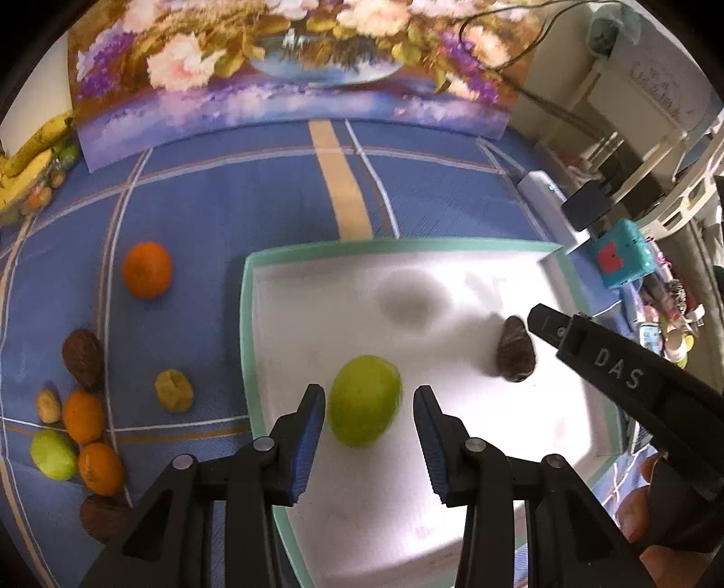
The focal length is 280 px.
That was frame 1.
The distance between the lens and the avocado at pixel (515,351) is 17 cm.
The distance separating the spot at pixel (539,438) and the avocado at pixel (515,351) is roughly 9 cm.
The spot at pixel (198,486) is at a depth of 6 cm.
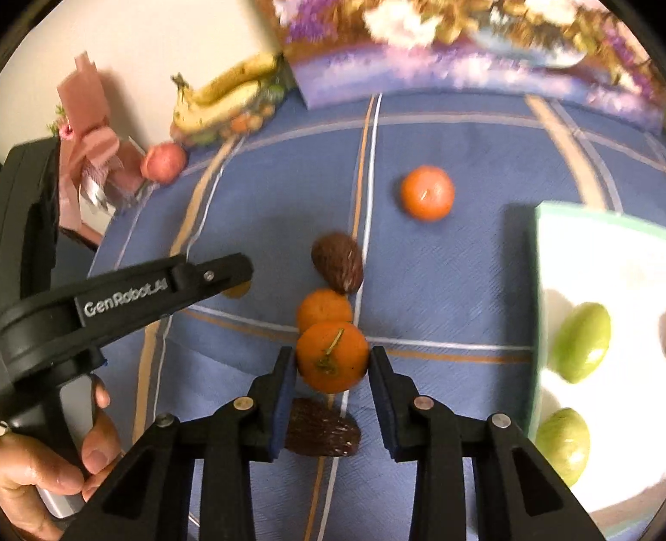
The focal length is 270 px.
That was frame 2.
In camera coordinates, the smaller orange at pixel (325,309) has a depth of 16 cm.
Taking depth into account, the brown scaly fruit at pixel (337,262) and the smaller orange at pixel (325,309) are 3 cm apart.
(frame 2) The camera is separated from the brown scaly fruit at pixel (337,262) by 17 cm.
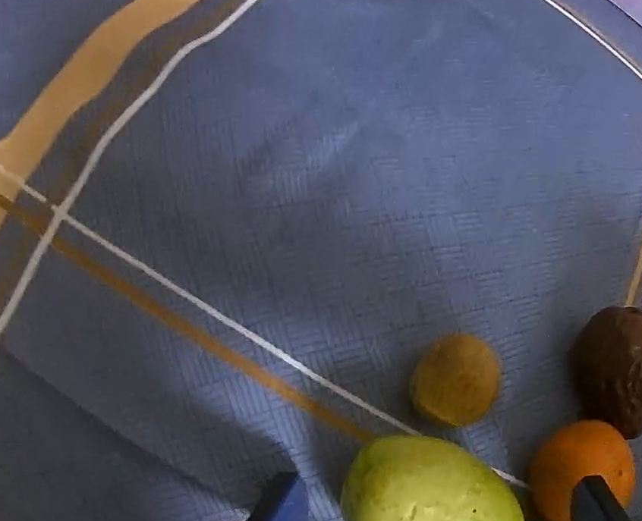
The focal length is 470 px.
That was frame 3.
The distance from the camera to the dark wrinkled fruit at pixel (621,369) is 12 cm.
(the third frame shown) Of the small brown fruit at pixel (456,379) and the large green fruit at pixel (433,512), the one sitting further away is the small brown fruit.
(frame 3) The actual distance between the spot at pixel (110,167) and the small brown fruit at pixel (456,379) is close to 12 cm.
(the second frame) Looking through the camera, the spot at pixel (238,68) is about 27 cm away.
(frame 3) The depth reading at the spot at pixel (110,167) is 14 cm.
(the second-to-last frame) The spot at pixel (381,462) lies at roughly 13 cm from the camera.
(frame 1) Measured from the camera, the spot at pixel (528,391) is 19 cm away.
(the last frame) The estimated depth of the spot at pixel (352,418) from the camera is 12 cm.
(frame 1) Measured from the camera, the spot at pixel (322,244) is 16 cm away.
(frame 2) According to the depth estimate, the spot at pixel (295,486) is 13 cm from the camera.
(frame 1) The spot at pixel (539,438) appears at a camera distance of 18 cm.
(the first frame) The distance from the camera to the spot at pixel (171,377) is 13 cm.
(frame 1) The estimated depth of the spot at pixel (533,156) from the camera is 37 cm.
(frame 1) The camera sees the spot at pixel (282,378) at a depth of 16 cm.
